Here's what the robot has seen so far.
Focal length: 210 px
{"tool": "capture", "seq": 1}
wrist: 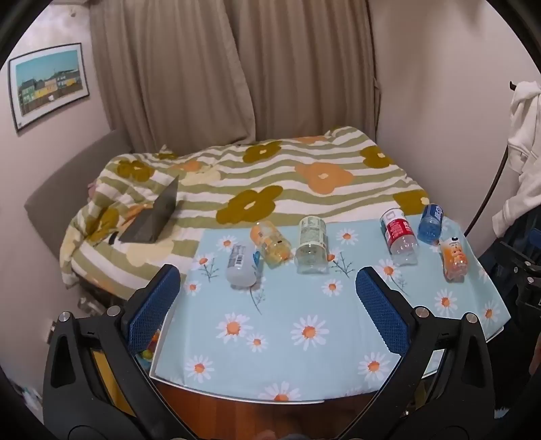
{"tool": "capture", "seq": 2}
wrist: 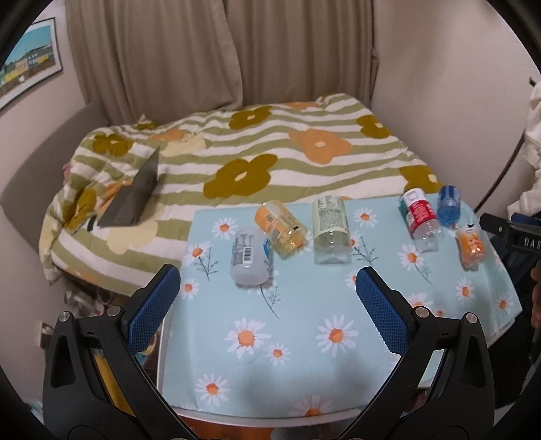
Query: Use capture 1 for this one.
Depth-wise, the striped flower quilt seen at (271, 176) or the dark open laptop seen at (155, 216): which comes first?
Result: dark open laptop
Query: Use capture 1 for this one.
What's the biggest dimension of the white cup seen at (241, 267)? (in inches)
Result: 3.7
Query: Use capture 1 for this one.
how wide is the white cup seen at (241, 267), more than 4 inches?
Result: no
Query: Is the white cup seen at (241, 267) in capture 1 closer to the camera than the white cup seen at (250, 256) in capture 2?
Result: no
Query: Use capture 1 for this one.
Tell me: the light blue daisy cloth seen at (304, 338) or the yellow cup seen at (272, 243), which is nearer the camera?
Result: light blue daisy cloth
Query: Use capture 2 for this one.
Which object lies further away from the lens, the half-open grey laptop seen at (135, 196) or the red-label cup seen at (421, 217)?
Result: half-open grey laptop
